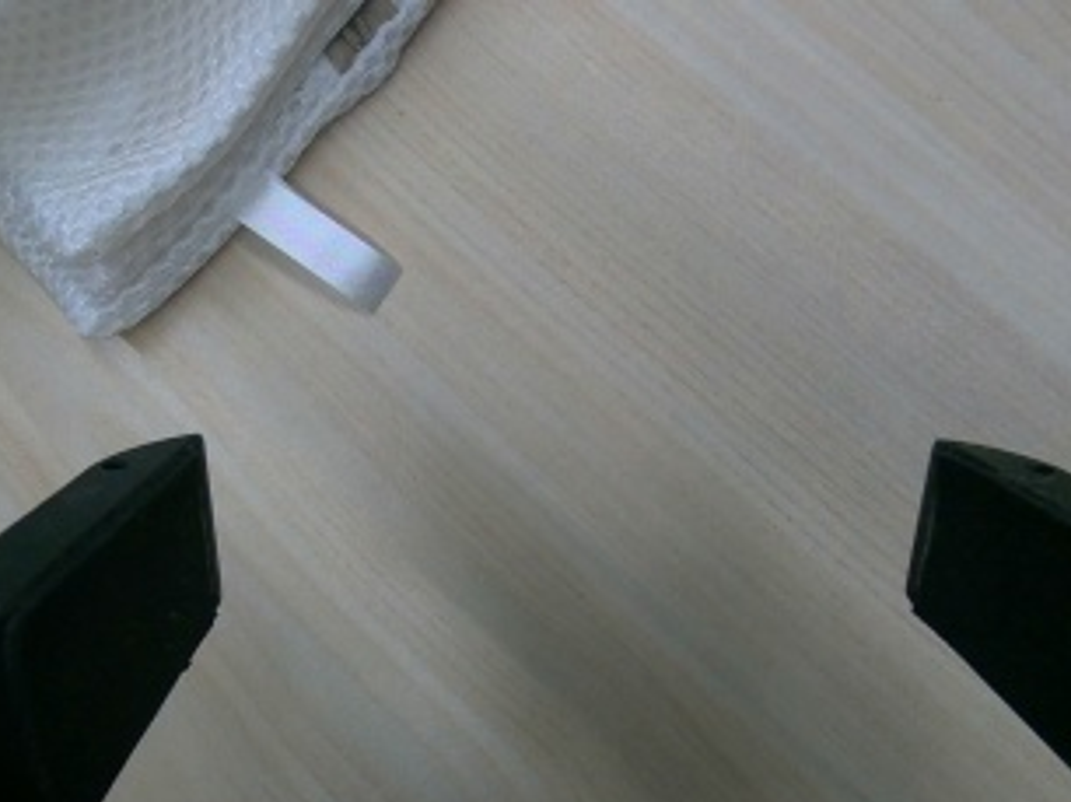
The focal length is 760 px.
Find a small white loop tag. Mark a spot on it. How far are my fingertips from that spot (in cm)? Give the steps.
Where the fingertips would meet: at (555, 464), depth ≈ 11.2 cm
Small white loop tag: at (327, 253), depth ≈ 14.2 cm
Forward = object depth - fingertip depth = 14.2 - 11.2 = 3.0 cm
Right of the fingertips ≈ -4.0 cm
Down from the fingertips ≈ -3.7 cm
Distance = √(forward² + right² + down²) = √(3.0² + (-4.0)² + (-3.7)²) = 6.2 cm
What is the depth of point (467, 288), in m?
0.142
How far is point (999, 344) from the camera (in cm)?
12.9
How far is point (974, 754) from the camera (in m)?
0.125
